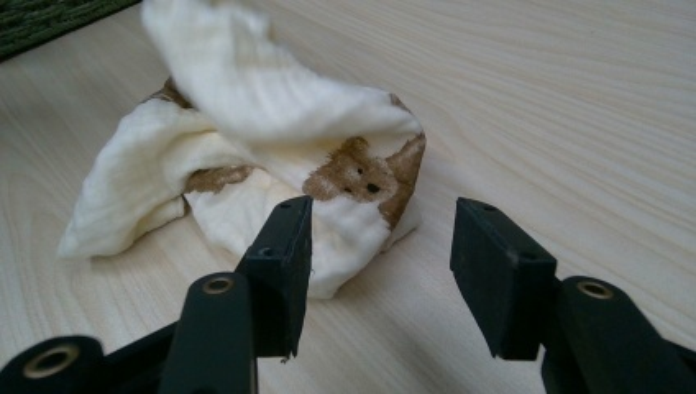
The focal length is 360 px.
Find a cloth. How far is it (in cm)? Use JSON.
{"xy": [255, 135], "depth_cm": 13.4}
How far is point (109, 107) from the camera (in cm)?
24.2
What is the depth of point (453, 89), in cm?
21.5
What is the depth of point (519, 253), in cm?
6.8
